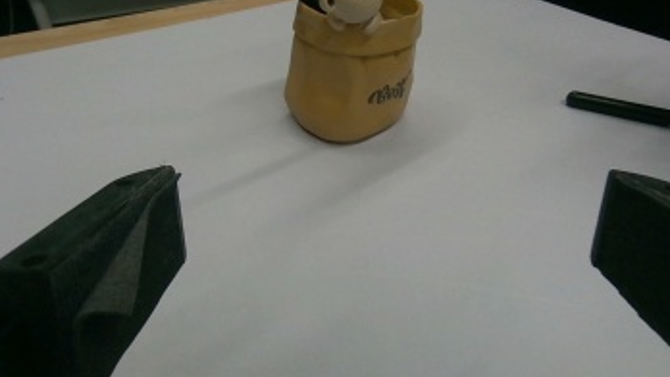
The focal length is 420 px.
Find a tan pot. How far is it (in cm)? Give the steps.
Location: (349, 83)
Edges: (291, 55), (412, 70)
Size in pixels = √((412 - 291)² + (70 - 55)²) = 122 px
Actual size ≈ 7.5 cm
Depth = focal length · actual size / size in pixels = 420 · 7.5 / 122 = 25.8 cm
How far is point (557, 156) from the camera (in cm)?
27.6
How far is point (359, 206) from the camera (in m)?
0.225
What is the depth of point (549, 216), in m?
0.231
